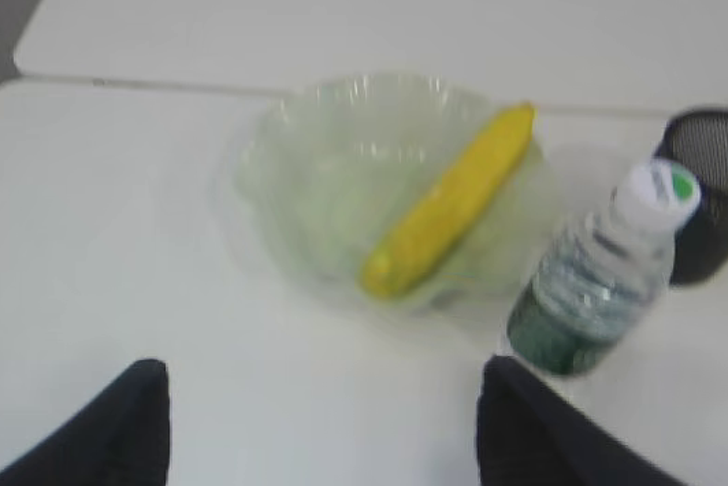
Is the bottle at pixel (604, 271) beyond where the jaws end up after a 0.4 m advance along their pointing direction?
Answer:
no
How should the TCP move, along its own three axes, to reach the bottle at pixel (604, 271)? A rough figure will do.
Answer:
right: 0.14 m / down: 0.07 m / forward: 0.20 m
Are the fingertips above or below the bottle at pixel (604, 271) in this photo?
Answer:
below
